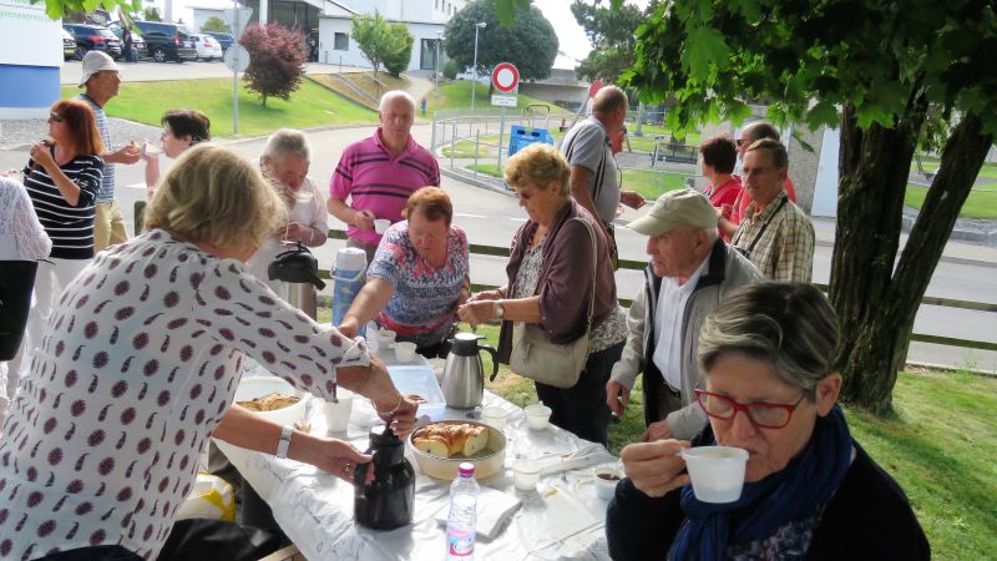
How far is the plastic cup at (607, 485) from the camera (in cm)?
231.3
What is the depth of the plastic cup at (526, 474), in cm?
228.5
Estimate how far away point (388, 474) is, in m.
2.037
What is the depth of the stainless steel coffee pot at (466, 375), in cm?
285.9
